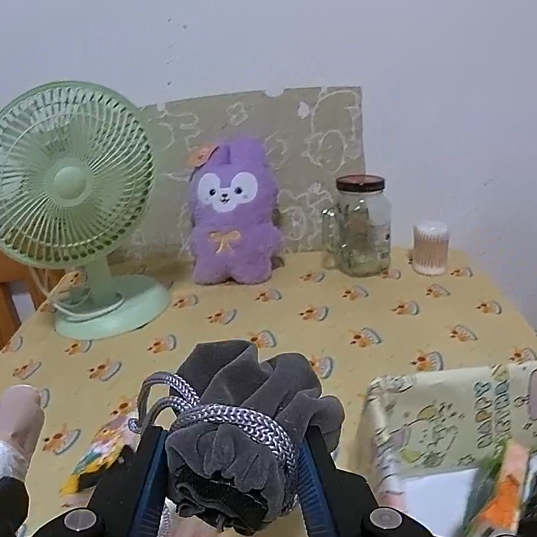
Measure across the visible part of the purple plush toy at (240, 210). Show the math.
True span ≈ 11.9 cm
Opposite edges: (192, 210), (273, 210)
Span in the image = 273 - 192 = 81 px
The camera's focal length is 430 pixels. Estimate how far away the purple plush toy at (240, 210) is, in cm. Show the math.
Distance from the camera = focal length · true span / span in the image = 430 · 11.9 / 81 = 63.2 cm
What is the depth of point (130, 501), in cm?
8.4
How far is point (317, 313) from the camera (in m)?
0.518
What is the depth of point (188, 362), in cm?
13.6
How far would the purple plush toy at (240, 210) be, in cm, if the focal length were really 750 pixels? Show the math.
Distance from the camera = focal length · true span / span in the image = 750 · 11.9 / 81 = 110.2 cm
